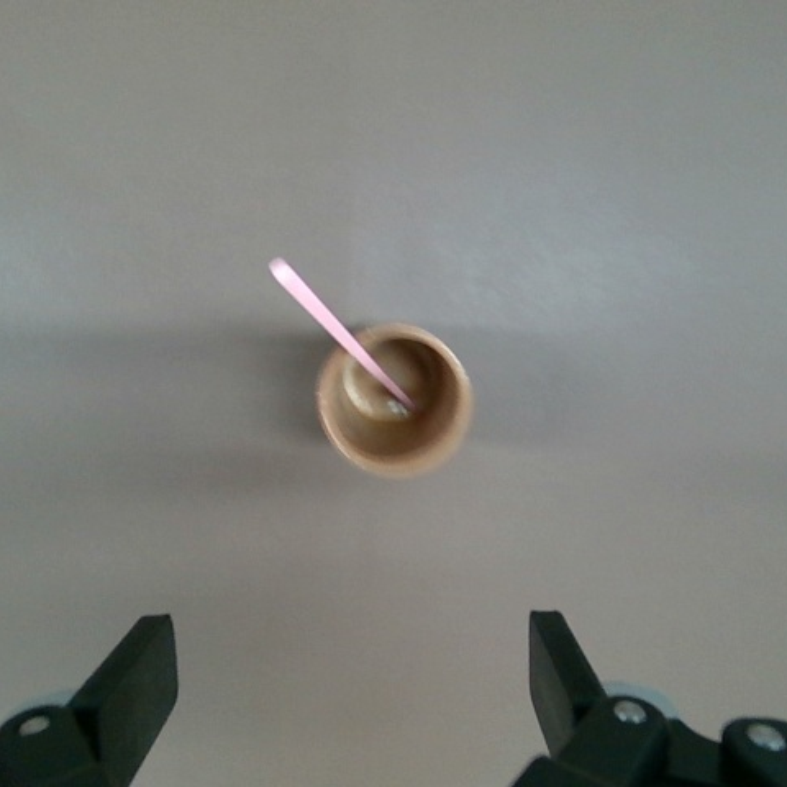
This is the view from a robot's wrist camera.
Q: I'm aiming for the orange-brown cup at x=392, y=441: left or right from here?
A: My answer: right.
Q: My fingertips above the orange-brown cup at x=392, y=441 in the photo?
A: No.
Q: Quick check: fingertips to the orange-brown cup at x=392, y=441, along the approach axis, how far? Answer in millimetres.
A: Roughly 254 millimetres.
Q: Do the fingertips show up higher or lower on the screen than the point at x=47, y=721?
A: In the picture, the fingertips appear higher than the point at x=47, y=721.
